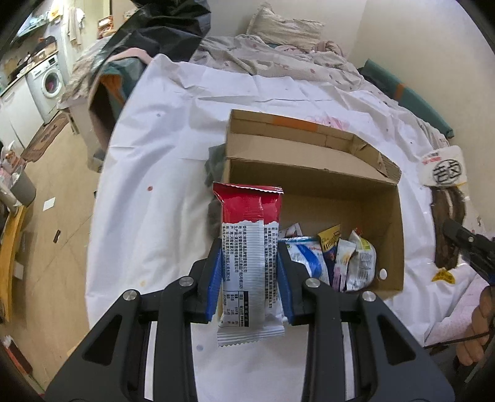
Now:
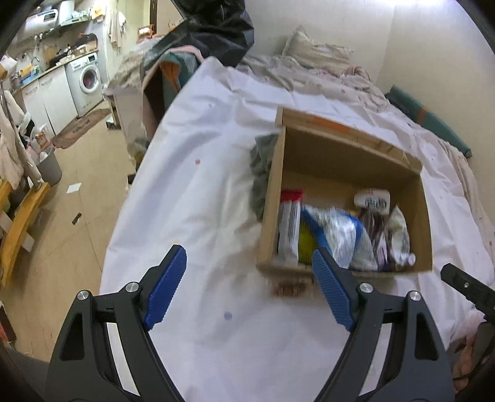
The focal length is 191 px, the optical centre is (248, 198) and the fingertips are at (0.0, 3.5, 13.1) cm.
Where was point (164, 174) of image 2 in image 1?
[118, 210]
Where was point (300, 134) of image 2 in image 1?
[246, 164]
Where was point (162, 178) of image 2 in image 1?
[116, 215]
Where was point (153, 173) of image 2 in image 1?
[108, 211]
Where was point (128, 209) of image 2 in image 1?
[93, 252]
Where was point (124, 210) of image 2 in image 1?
[90, 252]
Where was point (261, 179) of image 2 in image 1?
[215, 203]
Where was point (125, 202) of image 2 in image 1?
[89, 244]
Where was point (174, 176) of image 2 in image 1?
[128, 210]
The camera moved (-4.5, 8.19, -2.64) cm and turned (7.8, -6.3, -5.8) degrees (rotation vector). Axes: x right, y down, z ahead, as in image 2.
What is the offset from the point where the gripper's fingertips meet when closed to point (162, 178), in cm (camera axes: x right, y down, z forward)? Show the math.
In image 1: (116, 215)
Lens distortion: large, but it has little effect on this depth
Without the rotation = (116, 215) rotated by (-7.8, 6.3, 5.8) degrees = (141, 228)
Parallax in y = 228 − 178 = 50 px
Pixels from centre = 228 − 198 = 30 px
Depth = (focal length × move down − pixels from centre × move ahead) ÷ parallax = (191 × 8.19 − 30 × (-2.64)) ÷ 50 = (1564.29 − (-79.2)) ÷ 50 = 1643.49 ÷ 50 = 32.9 cm
Right of the camera ≈ -16.1 cm
Down from the camera ≈ -3.7 cm
Offset = (right, down, depth) − fingertips = (-16.1, -3.7, 32.9) − (0.0, 3.5, 13.1) = (-16.1, -7.2, 19.8) cm
Between the fingers? no
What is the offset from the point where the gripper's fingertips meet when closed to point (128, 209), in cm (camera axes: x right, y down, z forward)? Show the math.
In image 1: (93, 252)
Lens distortion: too large to triangulate
Estimated depth ≈ 27.4 cm
Right of the camera ≈ -20.1 cm
Down from the camera ≈ 1.8 cm
Offset = (right, down, depth) − fingertips = (-20.1, 1.8, 27.4) − (0.0, 3.5, 13.1) = (-20.1, -1.7, 14.3) cm
Between the fingers? no
